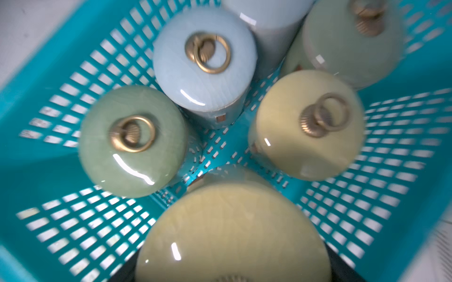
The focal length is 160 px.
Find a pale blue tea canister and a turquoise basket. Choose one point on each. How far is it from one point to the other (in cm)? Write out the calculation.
Pale blue tea canister: at (204, 45), depth: about 11.0 cm
Turquoise basket: at (73, 231), depth: about 12.5 cm
Difference across the image: about 16.7 cm
Depth difference = 12.5 - 11.0 = 1.5 cm
Total distance = sqrt(difference across the image^2 + depth difference^2) = sqrt(16.7^2 + 1.5^2) = 16.8 cm
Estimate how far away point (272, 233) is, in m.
0.060
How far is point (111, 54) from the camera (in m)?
0.128
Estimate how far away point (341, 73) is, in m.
0.125
